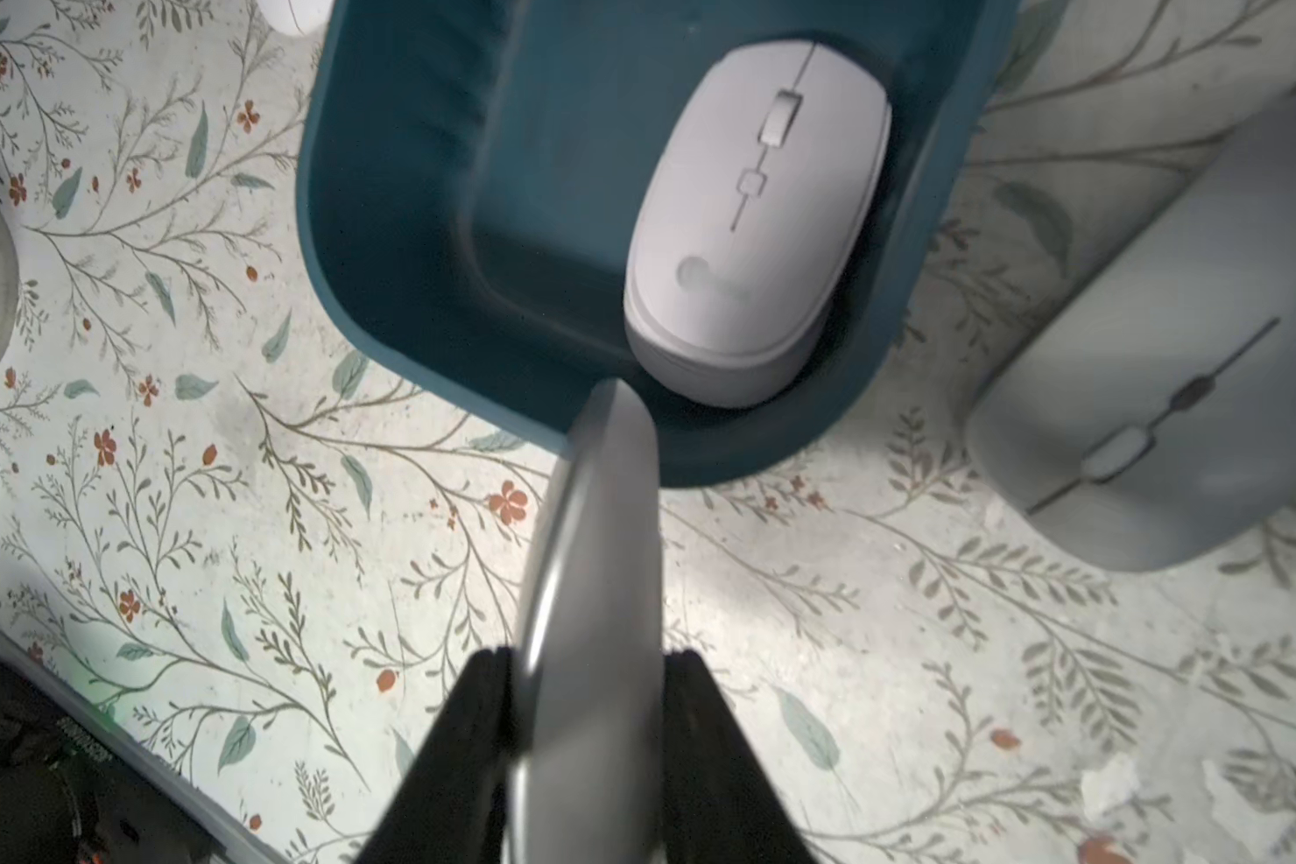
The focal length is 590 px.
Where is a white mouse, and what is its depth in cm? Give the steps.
Pixel: (766, 175)
Edge pixels: (651, 181), (847, 257)
Size in the image = √((847 - 651)² + (257 - 181)²) = 210 px
Physical size ≈ 5.6 cm
Depth = focal length × physical size / size in the image = 590 × 5.6 / 210 = 15.7 cm
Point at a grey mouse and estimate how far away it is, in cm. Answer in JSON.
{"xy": [1262, 336], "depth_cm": 12.2}
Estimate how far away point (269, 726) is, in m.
0.265
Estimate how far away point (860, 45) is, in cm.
17.1
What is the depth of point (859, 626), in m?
0.174
